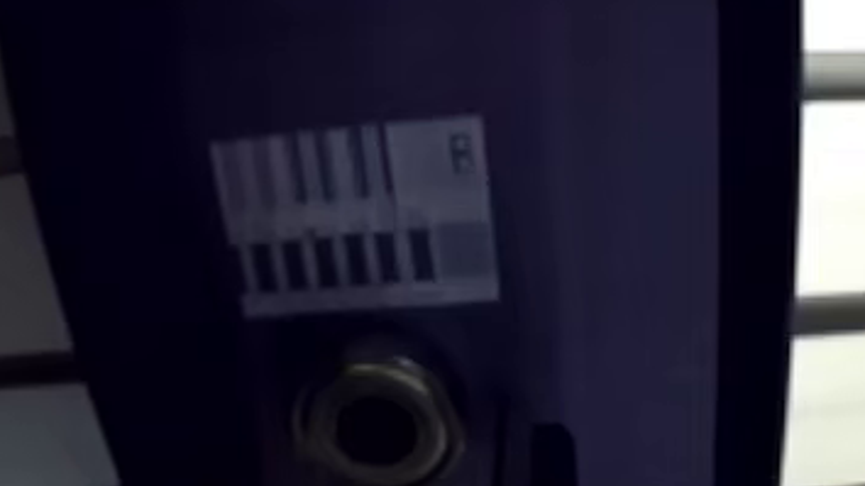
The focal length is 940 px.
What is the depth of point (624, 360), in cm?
18.3
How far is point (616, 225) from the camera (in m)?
0.169
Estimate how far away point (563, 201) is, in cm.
16.7
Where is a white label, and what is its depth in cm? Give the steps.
Pixel: (353, 201)
Edge pixels: (226, 228), (489, 207)
Span in the image = √((489 − 226)² + (228 − 207)²) = 264 px
Physical span ≈ 5.0 cm
Depth = focal length × physical span ÷ span in the image = 940 × 5.0 ÷ 264 = 17.8 cm
